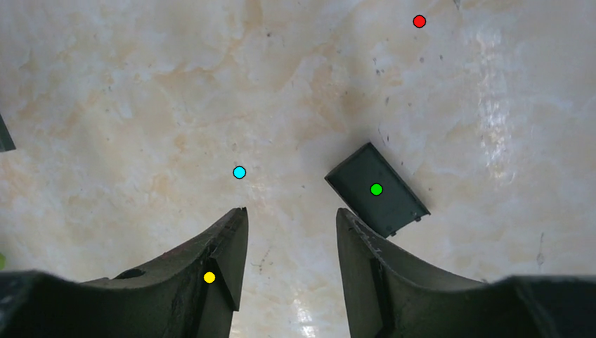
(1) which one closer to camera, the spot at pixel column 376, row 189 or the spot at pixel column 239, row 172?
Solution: the spot at pixel column 376, row 189
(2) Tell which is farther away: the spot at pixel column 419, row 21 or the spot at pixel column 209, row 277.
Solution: the spot at pixel column 419, row 21
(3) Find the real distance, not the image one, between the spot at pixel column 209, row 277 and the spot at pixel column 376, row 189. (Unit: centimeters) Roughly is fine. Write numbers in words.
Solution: fourteen centimetres
